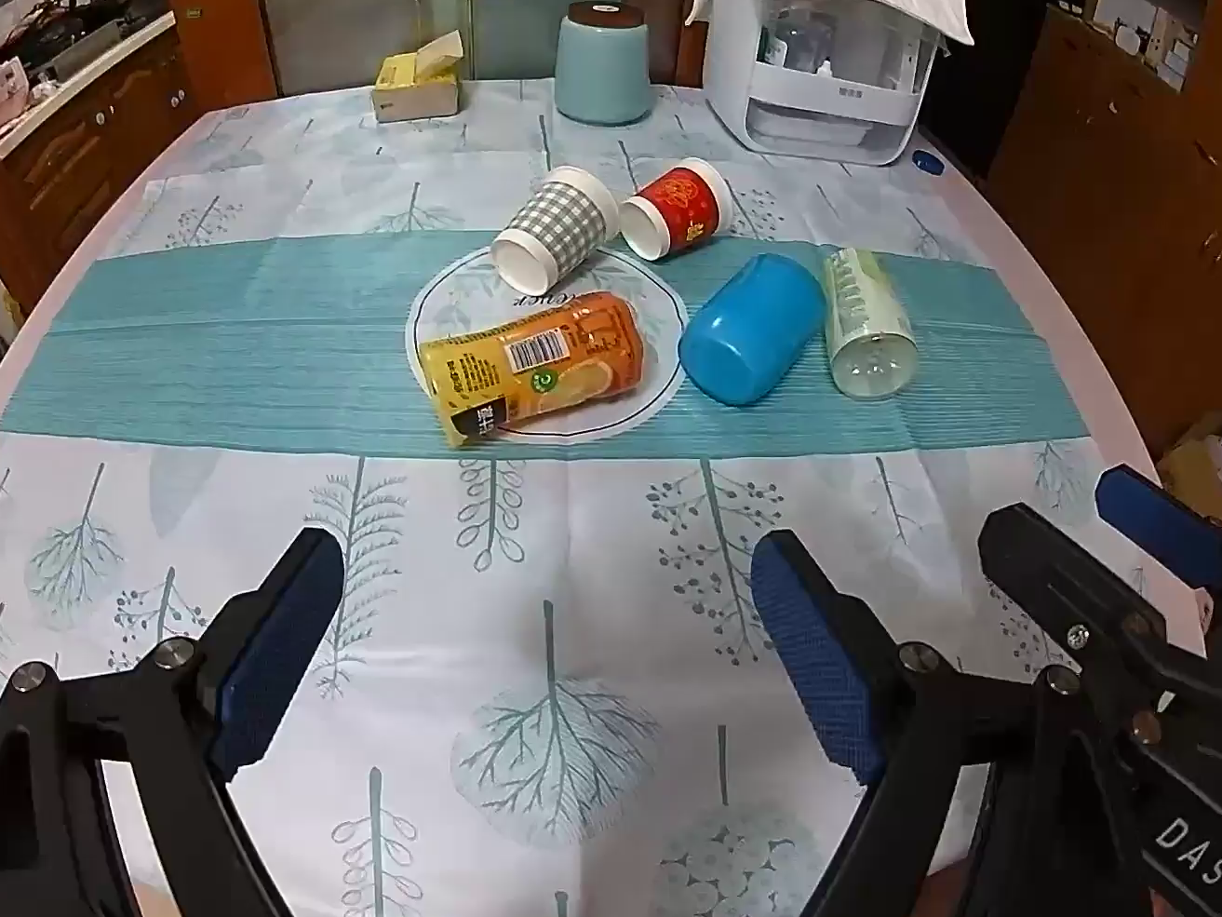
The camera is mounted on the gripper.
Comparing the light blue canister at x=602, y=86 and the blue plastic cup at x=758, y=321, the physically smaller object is the blue plastic cup.
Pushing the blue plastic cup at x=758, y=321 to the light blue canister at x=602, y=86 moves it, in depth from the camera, farther
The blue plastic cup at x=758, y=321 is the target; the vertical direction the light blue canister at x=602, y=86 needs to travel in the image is down.
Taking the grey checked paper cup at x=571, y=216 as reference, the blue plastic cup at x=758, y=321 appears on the right side in the photo.
